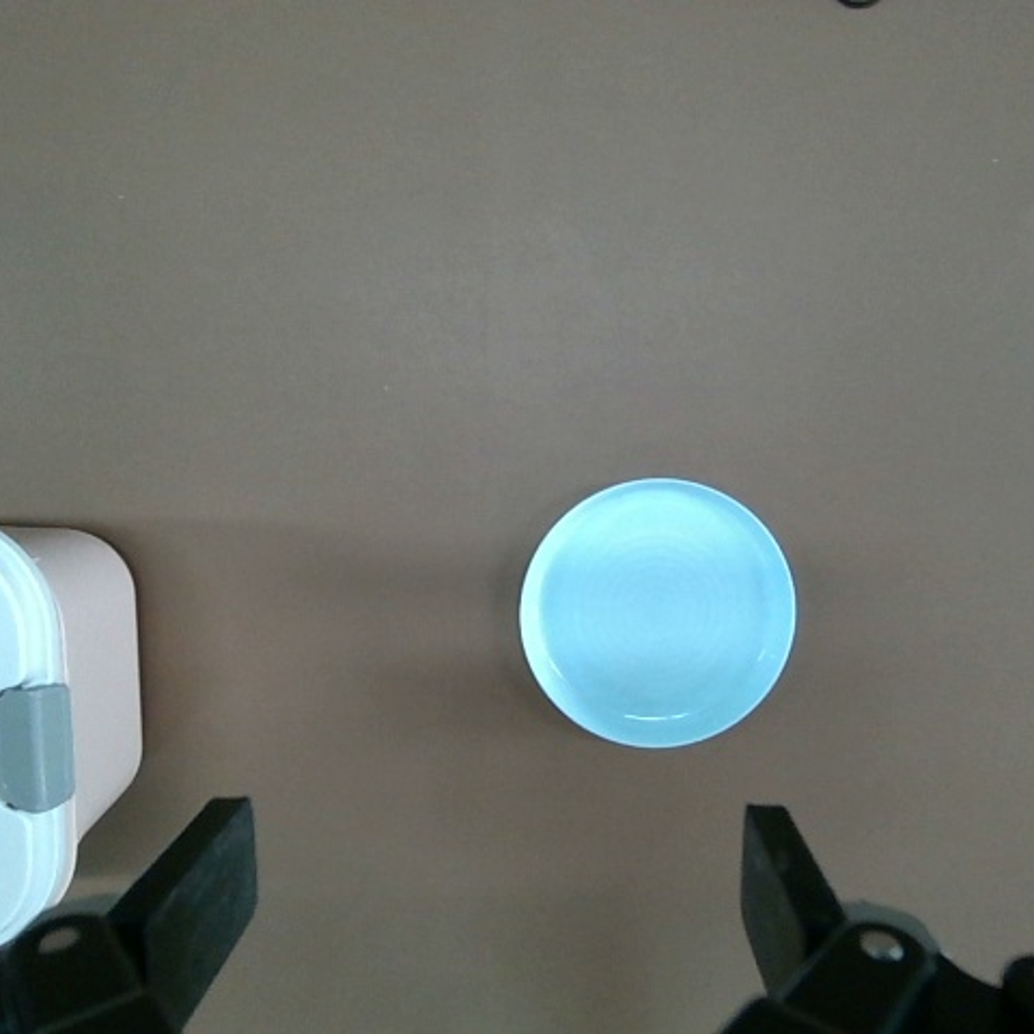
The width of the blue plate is 18cm.
